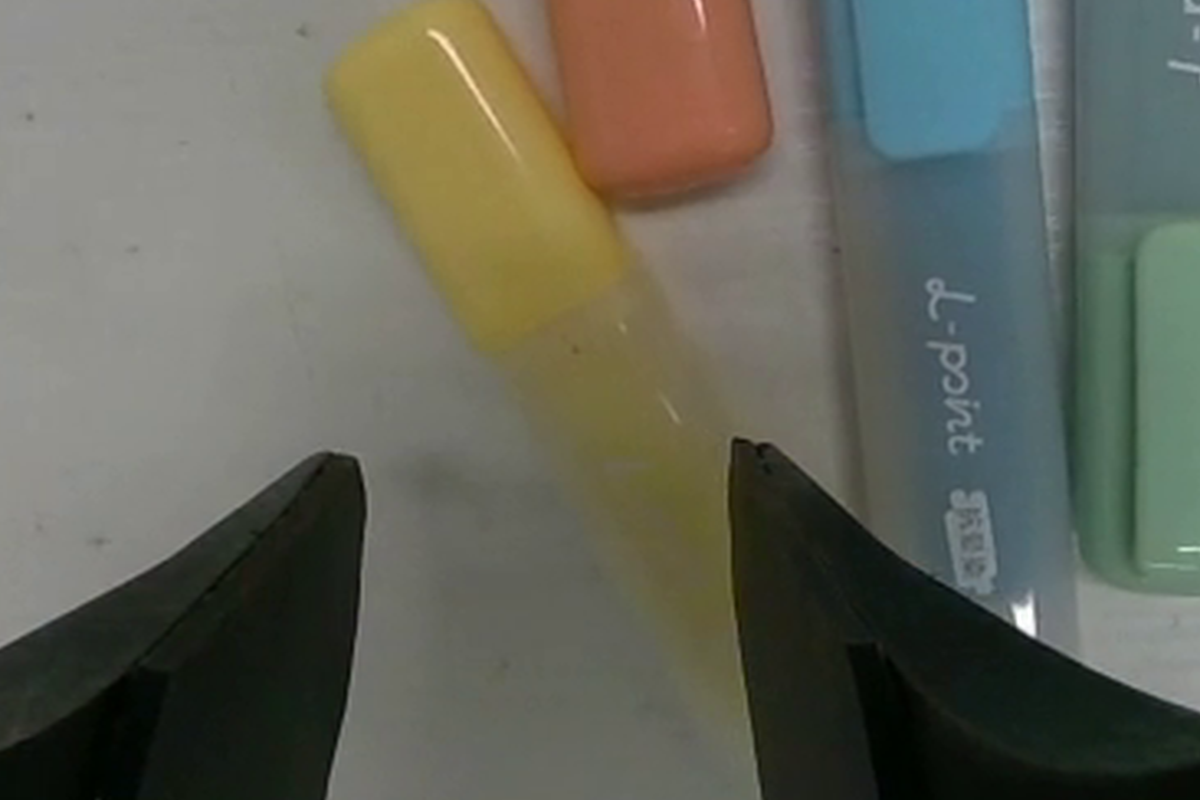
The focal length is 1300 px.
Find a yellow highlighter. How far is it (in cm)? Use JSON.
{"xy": [457, 136], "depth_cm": 15.3}
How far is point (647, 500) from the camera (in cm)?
15.9
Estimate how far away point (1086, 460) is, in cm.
14.9
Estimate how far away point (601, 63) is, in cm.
14.8
